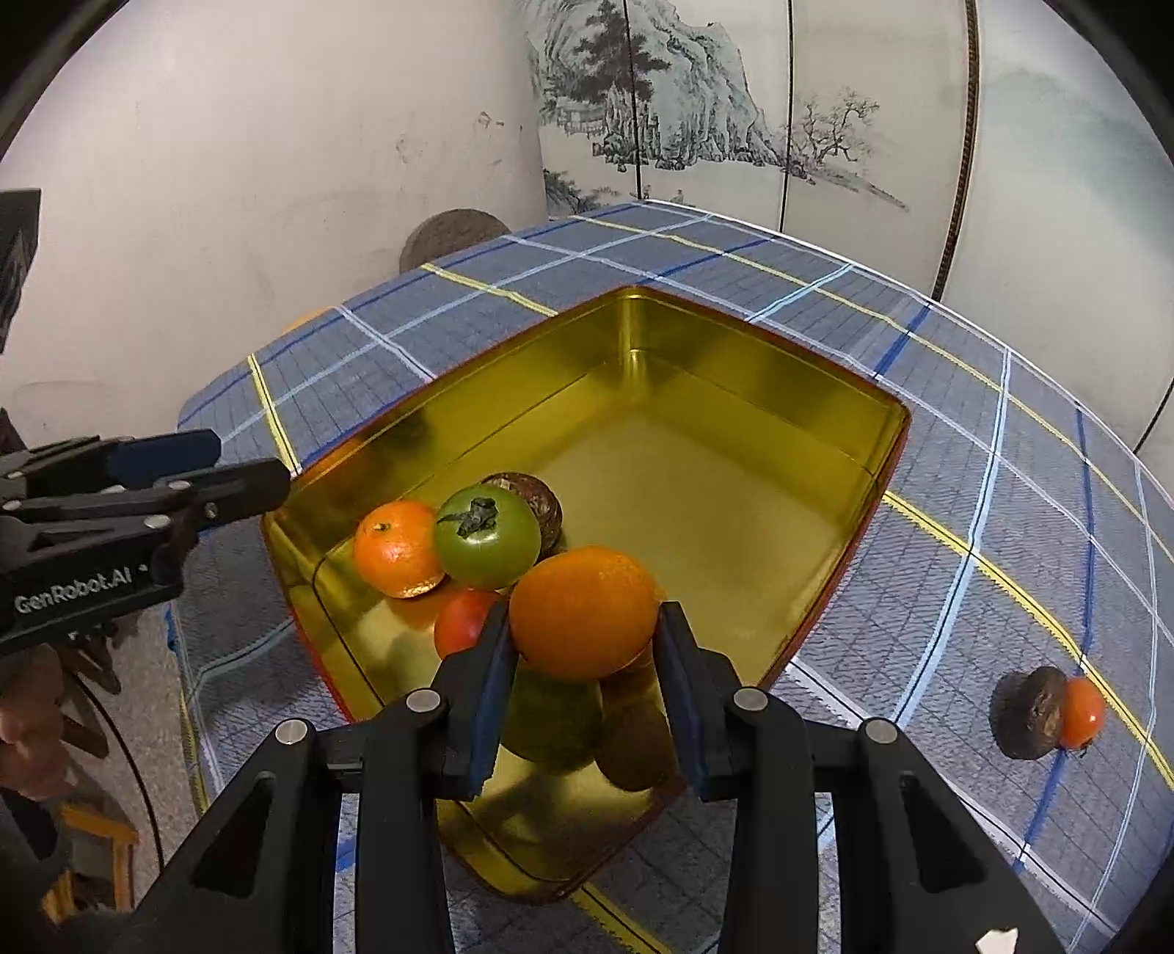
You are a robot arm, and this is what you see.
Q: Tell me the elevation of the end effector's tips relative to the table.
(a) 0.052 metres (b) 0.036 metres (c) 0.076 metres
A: b
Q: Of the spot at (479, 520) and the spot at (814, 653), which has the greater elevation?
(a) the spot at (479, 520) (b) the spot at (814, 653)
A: a
